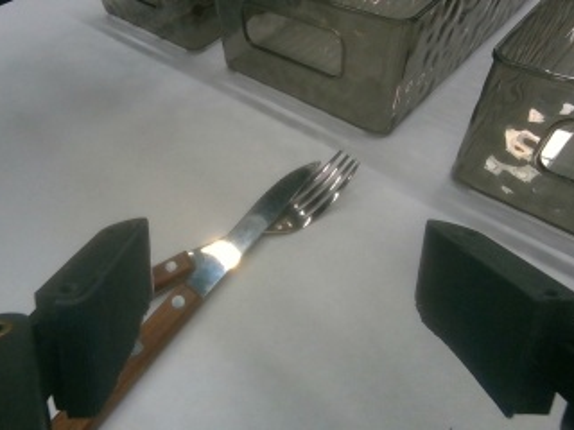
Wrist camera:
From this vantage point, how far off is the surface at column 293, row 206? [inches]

8.6 in.

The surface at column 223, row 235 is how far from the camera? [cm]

21.4 cm.

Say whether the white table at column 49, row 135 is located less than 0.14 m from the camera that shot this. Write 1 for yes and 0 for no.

0

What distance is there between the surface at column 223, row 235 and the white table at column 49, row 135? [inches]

6.7 in.

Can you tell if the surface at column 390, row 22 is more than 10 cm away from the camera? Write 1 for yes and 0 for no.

1

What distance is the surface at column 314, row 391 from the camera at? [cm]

16.5 cm.

